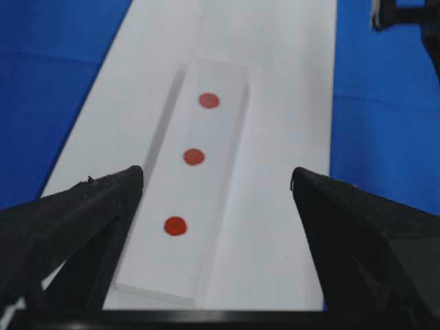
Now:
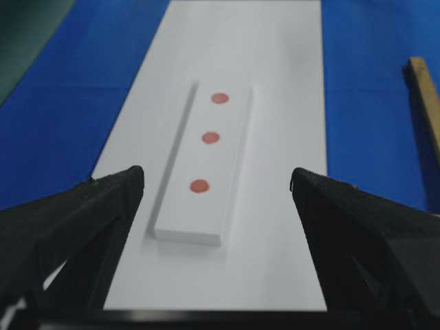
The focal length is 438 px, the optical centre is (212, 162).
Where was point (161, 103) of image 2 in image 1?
[138, 94]
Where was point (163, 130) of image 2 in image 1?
[137, 132]
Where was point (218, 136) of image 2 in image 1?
[203, 156]
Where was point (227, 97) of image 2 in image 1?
[218, 101]
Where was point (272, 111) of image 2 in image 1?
[269, 119]
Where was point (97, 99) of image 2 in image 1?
[59, 78]
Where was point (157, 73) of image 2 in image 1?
[135, 50]
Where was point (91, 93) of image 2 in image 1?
[52, 68]
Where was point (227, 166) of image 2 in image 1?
[211, 199]
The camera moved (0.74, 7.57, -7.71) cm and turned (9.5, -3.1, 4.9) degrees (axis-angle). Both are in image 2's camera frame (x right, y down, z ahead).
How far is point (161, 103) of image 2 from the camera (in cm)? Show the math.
In image 1: (138, 94)
Lens distortion: small
With the camera's turn undone = (138, 94) rotated by (-9.5, 3.1, -4.9) degrees = (161, 173)
Parallax in y = 173 - 103 = 70 px
Pixels from centre = 173 - 162 = 11 px
Depth = (focal length × move down - pixels from centre × move ahead) / parallax = (438 × 7.57 - 11 × (-7.71)) / 70 = (3315.66 - (-84.81)) / 70 = 3400.47 / 70 = 48.6 cm
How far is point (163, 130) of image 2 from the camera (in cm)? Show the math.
In image 1: (137, 132)
Lens distortion: small
With the camera's turn undone = (137, 132) rotated by (-9.5, 3.1, -4.9) degrees = (162, 210)
Parallax in y = 210 - 130 = 80 px
Pixels from centre = 210 - 162 = 48 px
Depth = (focal length × move down - pixels from centre × move ahead) / parallax = (438 × 7.57 - 48 × (-7.71)) / 80 = (3315.66 - (-370.08)) / 80 = 3685.74 / 80 = 46.1 cm
